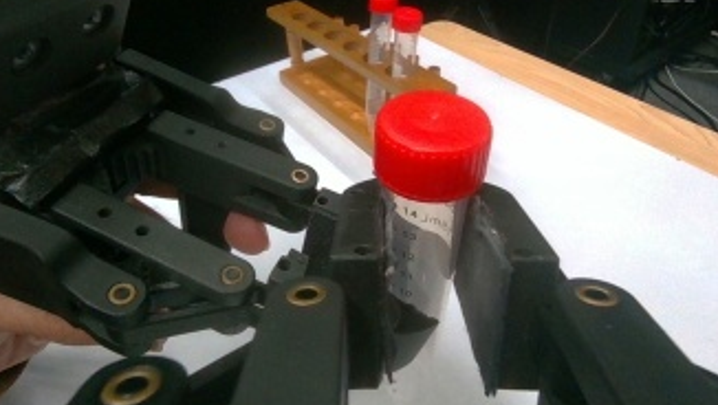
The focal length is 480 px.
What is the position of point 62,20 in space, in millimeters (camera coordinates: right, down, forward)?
(-69, -42, 113)

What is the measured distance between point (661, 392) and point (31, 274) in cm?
11.7

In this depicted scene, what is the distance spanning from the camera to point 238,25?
1.13 metres

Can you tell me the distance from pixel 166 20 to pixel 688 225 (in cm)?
101.4

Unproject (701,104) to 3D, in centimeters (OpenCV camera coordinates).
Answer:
(113.9, -32.6, 153.3)

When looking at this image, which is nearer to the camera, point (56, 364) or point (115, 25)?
point (115, 25)

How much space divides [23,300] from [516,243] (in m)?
0.11

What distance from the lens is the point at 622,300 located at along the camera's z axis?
6.4 centimetres

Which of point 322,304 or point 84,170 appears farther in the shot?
point 84,170

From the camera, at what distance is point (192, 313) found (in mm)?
111

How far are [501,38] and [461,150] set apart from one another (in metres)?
1.69

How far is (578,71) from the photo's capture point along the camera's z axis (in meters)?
1.53

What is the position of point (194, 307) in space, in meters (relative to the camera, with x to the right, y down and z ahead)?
(-0.038, 0.024, 0.112)

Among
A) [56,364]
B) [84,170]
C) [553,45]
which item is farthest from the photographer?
[553,45]

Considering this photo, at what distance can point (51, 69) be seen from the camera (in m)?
0.12

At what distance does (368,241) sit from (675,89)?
1917 millimetres

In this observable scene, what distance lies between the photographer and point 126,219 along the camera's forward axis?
11.4cm

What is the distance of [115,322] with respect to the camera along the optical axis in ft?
0.33

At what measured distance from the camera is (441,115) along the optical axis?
7.5 centimetres

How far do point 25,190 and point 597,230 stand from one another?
1.111ft

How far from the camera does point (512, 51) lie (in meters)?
0.60

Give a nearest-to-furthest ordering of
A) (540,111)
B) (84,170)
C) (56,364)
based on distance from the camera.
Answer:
1. (84,170)
2. (56,364)
3. (540,111)
